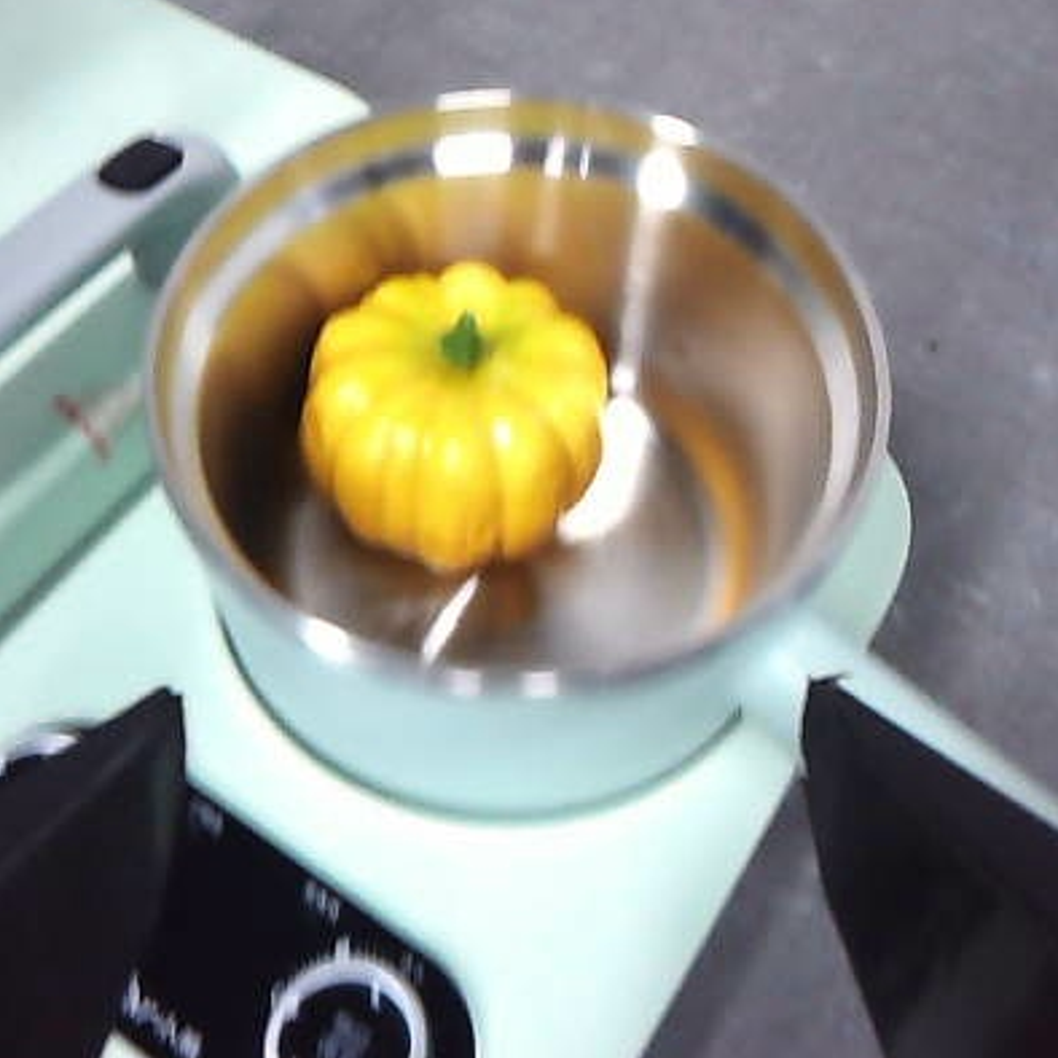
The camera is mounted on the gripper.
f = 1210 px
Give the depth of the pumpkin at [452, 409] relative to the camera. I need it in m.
0.290 meters
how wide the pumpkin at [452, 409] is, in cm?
7.3 centimeters
